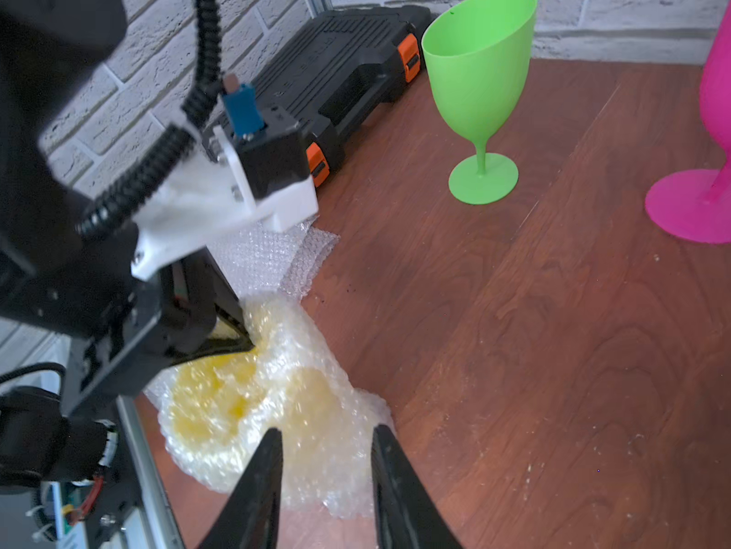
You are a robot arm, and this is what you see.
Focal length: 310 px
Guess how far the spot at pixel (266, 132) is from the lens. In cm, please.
14.0 cm

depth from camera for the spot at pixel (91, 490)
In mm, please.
337 mm

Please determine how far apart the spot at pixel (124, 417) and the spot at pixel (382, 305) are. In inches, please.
14.4 in

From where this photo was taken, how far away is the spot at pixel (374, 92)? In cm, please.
45.3 cm

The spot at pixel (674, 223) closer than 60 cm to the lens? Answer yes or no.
yes

